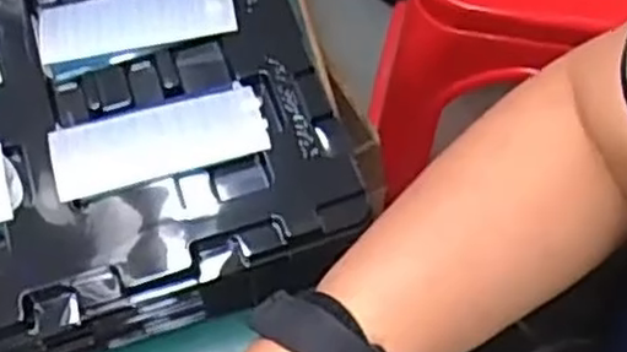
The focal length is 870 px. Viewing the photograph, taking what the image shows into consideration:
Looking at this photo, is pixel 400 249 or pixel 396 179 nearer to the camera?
pixel 400 249

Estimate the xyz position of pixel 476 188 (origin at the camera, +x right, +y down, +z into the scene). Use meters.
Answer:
(0.070, 0.005, 0.373)

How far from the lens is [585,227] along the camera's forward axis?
14.65 inches

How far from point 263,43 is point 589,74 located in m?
0.16

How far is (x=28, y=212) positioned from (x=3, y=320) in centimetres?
5.2

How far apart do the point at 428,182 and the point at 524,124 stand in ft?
0.16

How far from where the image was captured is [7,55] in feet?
1.46

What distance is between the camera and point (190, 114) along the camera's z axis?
16.99 inches

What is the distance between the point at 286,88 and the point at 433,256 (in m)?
0.12

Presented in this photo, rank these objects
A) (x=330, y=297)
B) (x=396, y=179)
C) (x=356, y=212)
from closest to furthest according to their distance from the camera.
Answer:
(x=330, y=297) < (x=356, y=212) < (x=396, y=179)

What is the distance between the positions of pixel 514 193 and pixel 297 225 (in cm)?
9.8

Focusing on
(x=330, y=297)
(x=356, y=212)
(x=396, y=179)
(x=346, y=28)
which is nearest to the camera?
(x=330, y=297)

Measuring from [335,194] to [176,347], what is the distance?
111mm

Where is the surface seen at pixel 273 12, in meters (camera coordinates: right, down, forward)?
(-0.022, -0.087, 0.464)

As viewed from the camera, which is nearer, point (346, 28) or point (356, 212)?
point (356, 212)

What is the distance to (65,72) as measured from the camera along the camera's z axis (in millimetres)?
440

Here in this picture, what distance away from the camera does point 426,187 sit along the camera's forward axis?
1.254 ft

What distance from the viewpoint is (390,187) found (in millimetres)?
998

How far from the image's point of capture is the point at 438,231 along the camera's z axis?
0.37 m

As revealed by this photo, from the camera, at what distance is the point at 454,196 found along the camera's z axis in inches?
14.72

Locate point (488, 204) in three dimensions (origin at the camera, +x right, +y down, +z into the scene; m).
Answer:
(0.074, 0.012, 0.370)

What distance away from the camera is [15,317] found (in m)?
0.38

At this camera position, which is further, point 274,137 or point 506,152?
point 274,137
